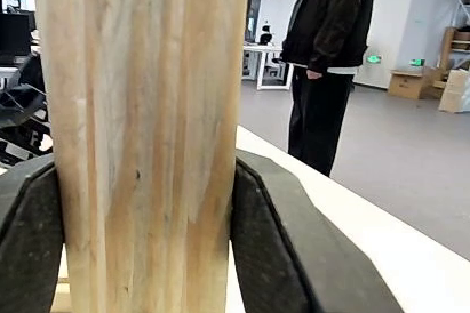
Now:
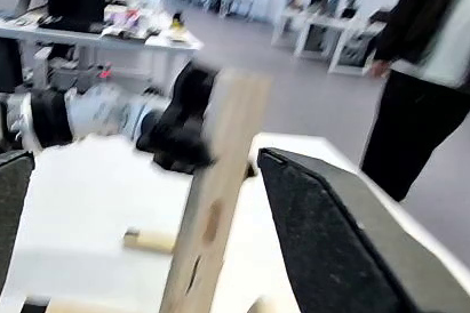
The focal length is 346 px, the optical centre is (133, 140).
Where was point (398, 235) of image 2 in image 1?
on the gripper
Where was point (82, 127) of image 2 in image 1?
moved
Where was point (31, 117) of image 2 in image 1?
moved
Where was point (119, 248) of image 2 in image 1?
hidden
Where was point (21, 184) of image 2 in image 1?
on the gripper
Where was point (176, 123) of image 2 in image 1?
moved
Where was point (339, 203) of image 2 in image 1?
on the gripper
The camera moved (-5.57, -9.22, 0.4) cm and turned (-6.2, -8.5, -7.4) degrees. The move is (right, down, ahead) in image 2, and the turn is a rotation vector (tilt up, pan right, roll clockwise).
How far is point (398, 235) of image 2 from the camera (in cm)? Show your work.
Match in image 1: it moves with the camera, so can't triangulate
Estimated depth ≈ 5.9 cm
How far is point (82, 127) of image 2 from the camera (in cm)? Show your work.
Match in image 1: it moved, so can't triangulate
Estimated depth ≈ 36.3 cm
